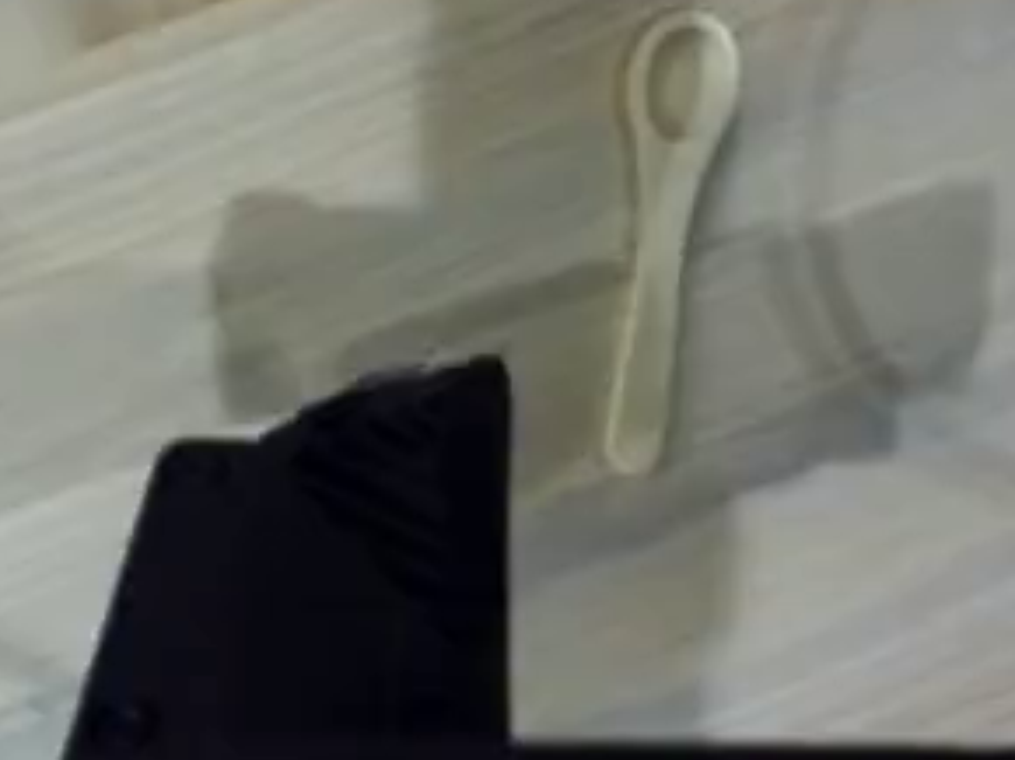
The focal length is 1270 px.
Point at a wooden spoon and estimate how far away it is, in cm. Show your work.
Pixel: (663, 232)
Edge pixels: (662, 452), (684, 11)
Size in the image = sqrt((684 - 662)^2 + (452 - 11)^2) = 442 px
Actual size: about 10.6 cm
Distance from the camera = focal length * actual size / size in the image = 1270 * 10.6 / 442 = 30.5 cm
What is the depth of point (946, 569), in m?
0.339
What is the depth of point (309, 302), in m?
0.295
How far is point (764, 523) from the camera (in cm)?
32.7
